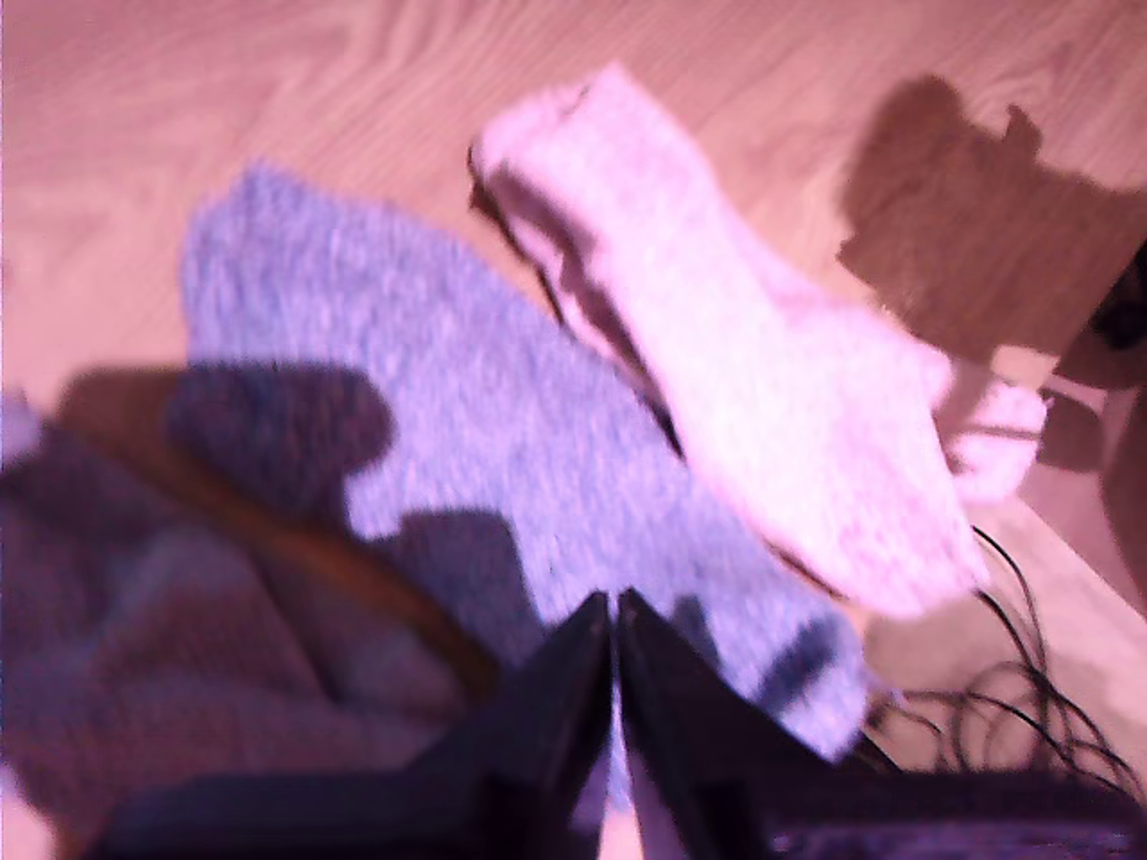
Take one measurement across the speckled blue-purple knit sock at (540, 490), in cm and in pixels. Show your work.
Actual size ≈ 21.9 cm
Endpoints: (186, 255), (864, 705)
Size in the image = √((864 − 186)² + (705 − 255)²) = 814 px
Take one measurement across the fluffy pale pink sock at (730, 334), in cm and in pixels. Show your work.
Actual size ≈ 21.1 cm
Endpoints: (482, 133), (967, 525)
Size in the image = √((967 − 482)² + (525 − 133)²) = 624 px
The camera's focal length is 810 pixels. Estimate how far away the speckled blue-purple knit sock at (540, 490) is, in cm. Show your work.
Distance from the camera = focal length × actual size / size in the image = 810 × 21.9 / 814 = 21.8 cm
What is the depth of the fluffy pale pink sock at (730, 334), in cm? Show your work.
Distance from the camera = focal length × actual size / size in the image = 810 × 21.1 / 624 = 27.4 cm
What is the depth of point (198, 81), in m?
0.271
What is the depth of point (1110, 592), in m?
1.312
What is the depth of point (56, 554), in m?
0.215
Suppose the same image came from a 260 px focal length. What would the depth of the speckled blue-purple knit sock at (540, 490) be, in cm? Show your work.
Distance from the camera = focal length × actual size / size in the image = 260 × 21.9 / 814 = 7.0 cm
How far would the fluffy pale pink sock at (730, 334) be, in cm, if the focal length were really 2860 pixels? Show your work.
Distance from the camera = focal length × actual size / size in the image = 2860 × 21.1 / 624 = 96.7 cm
